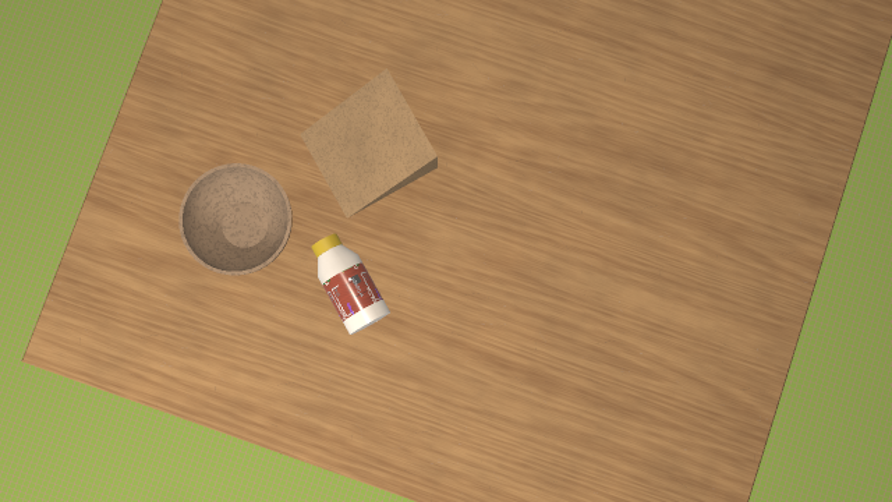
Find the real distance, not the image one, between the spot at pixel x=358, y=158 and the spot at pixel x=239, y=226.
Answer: 14.8 cm
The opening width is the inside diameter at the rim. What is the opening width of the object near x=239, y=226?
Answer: 10.7 cm
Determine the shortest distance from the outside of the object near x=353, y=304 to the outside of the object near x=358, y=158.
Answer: 2.8 cm
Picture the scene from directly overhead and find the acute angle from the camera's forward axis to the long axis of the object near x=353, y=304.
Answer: 31°
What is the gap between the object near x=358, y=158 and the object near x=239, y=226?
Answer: 5.4 cm
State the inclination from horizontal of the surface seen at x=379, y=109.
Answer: 29°
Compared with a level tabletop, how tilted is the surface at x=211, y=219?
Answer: 43°
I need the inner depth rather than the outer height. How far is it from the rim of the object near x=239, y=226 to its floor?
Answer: 4.7 cm
